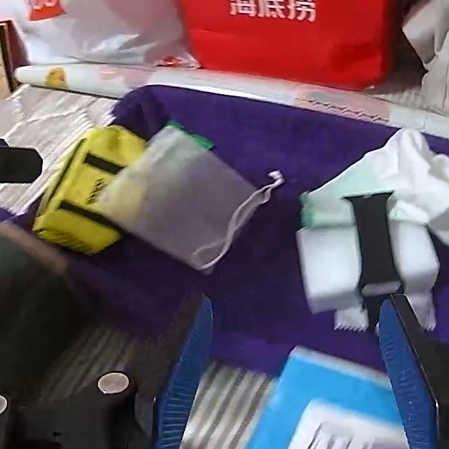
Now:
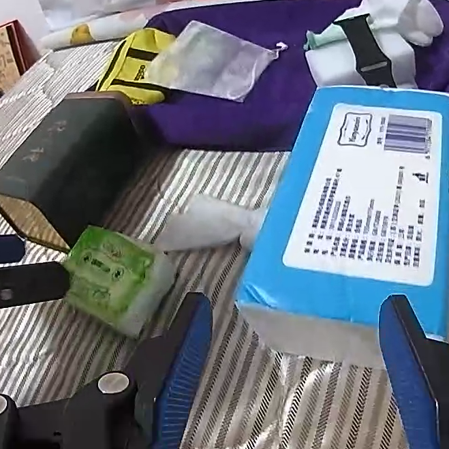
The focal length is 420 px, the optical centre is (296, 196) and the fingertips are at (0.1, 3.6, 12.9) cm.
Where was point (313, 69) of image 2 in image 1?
[302, 266]
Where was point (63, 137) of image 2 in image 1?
out of view
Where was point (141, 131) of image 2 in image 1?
[81, 296]
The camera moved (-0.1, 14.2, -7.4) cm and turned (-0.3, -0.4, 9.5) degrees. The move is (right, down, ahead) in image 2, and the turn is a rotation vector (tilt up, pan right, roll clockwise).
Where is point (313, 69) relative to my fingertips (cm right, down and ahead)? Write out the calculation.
Match in image 1: (302, 266)
Lens distortion: small
With the camera's turn undone = (302, 266) rotated by (0.3, 0.4, -9.5) degrees = (316, 262)
Shift in y = 262 - 69 = 193 px
Pixels from centre = 262 - 196 = 66 px
Depth = (focal length · move down - pixels from centre · move ahead) / shift = (420 · 14.2 - 66 · (-7.4)) / 193 = (5964 - (-488.4)) / 193 = 6452.4 / 193 = 33.4 cm
Right of the camera ≈ 1.4 cm
Down from the camera ≈ -10.4 cm
From the fingertips = (right, down, depth) - fingertips = (1.4, -10.4, 33.4) - (0.1, 3.6, 12.9) = (1.3, -14.0, 20.5) cm
Would closing now pinch that exact spot? no
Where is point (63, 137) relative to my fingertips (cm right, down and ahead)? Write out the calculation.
Match in image 1: out of view, so can't triangulate
Depth ≈ 27.5 cm
Right of the camera ≈ -17.3 cm
Down from the camera ≈ -4.4 cm
From the fingertips = (right, down, depth) - fingertips = (-17.3, -4.4, 27.5) - (0.1, 3.6, 12.9) = (-17.4, -8.0, 14.6) cm
Would closing now pinch that exact spot? no
